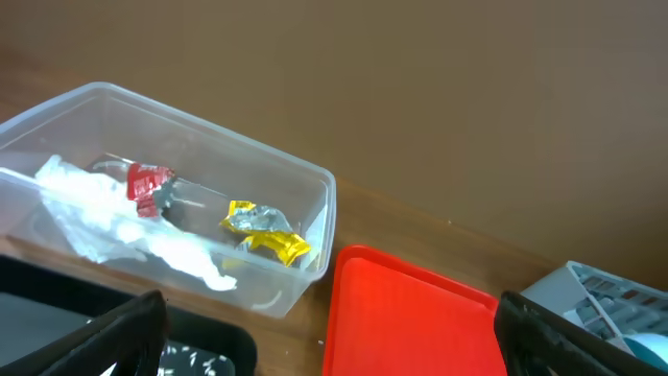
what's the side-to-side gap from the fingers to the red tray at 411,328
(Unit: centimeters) 10.0 centimeters to the right.
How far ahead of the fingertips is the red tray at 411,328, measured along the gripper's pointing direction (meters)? About 0.243 meters.
